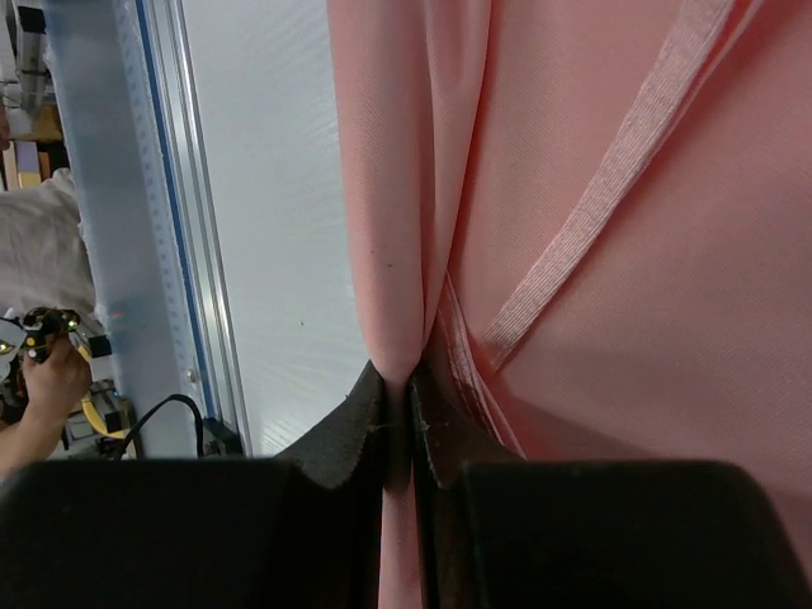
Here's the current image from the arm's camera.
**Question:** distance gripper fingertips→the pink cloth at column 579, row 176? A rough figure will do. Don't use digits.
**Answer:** eight centimetres

